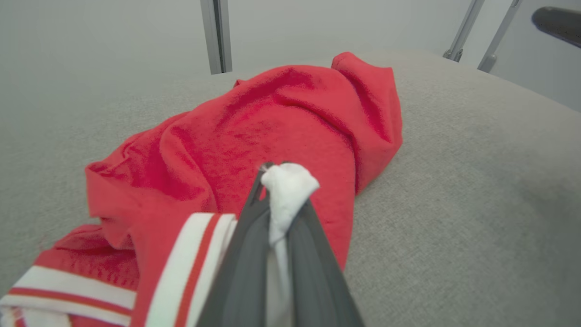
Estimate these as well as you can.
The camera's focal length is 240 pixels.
Operator: Which is nearest the camera out of the spot at (50, 97) and the spot at (513, 90)?
Robot: The spot at (513, 90).
Operator: Which is nearest the camera out of the spot at (264, 92) and the spot at (532, 176)?
Robot: The spot at (264, 92).
Operator: Which is nearest the camera out of the spot at (260, 41) and the spot at (426, 94)?
Robot: The spot at (426, 94).
Operator: Say the depth of the spot at (538, 0). I need it in cm.
Robot: Around 73.3 centimeters.
Operator: Estimate how far the spot at (532, 176) lies from the spot at (426, 94) in the physical scene. I need it in cm.
Robot: Around 14.6 centimeters.
